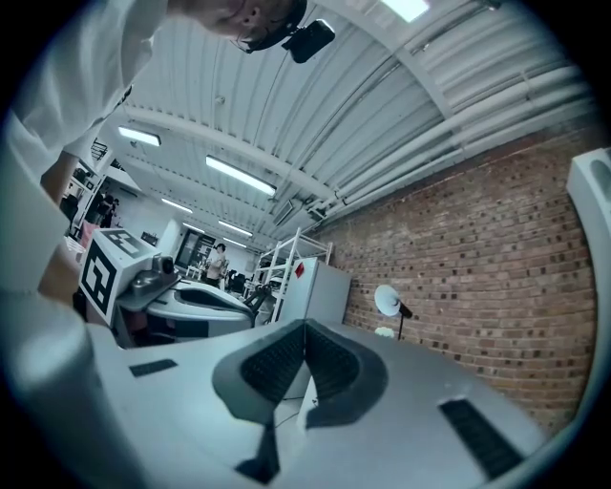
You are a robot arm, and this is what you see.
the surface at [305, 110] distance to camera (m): 1.25
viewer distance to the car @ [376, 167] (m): no car visible
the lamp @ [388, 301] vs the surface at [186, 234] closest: lamp @ [388, 301]
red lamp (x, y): not in this picture
